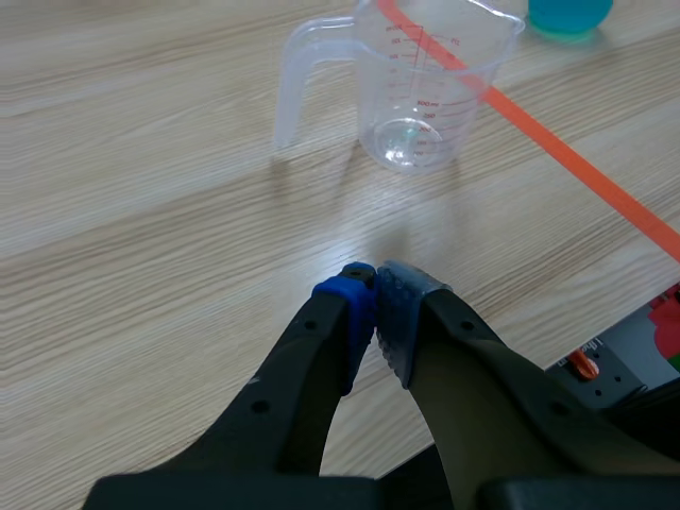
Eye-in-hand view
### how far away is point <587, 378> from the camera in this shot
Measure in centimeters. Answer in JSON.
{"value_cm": 40.5}

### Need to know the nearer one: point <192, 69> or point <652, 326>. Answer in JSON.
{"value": "point <652, 326>"}

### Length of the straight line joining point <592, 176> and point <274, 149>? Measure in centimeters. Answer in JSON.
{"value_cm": 23.0}

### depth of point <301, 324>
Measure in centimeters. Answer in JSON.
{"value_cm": 9.0}

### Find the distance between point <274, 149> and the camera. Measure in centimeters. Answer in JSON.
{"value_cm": 30.2}

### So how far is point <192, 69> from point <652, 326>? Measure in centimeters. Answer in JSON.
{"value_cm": 39.5}

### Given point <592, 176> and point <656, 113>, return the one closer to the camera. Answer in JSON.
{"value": "point <592, 176>"}

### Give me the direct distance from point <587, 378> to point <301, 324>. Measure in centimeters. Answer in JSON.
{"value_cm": 41.2}

